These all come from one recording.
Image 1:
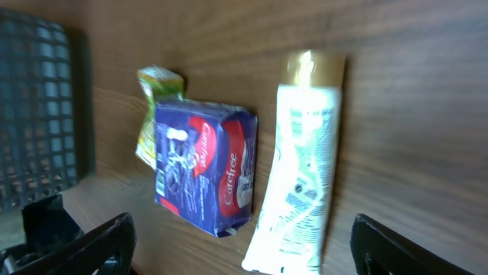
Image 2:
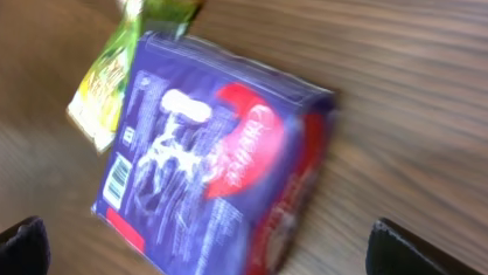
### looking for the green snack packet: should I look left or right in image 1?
left

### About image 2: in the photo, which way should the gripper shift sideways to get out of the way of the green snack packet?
right

